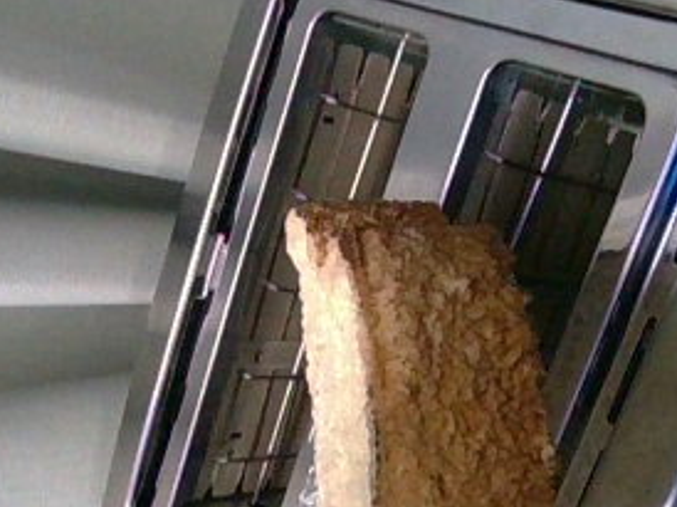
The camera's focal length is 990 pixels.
Identify whichever of the point at <473, 270> and the point at <636, 33> lies farther from the camera. Answer in a sentence.

In terms of distance to the camera, between the point at <473, 270> and the point at <636, 33> the larger belongs to the point at <636, 33>.

How far are the point at <260, 330> and the point at <460, 278> from each other (metres)? Answer in a sentence.

The direct distance between the point at <260, 330> and the point at <460, 278> works out to 0.164m.

How long would a straight line from the point at <473, 270> to the point at <243, 176> be (metres)? Answer in a sentence.

The Euclidean distance from the point at <473, 270> to the point at <243, 176> measures 0.163m.

Length of the straight line joining the point at <653, 21> and the point at <636, 33> (metres)? Answer in a sentence.

The distance separating the point at <653, 21> and the point at <636, 33> is roughly 0.004m.

camera-to-point at <243, 176> minus camera-to-point at <586, 38> (metres)? Answer in a sentence.

From the viewpoint, the point at <243, 176> is farther than the point at <586, 38> by approximately 0.059m.

The point at <460, 278> vs the point at <260, 330>, which is nearer the lens? Answer in a sentence.

Looking at the point at <460, 278> and the point at <260, 330>, the camera sits closer to the point at <460, 278>.

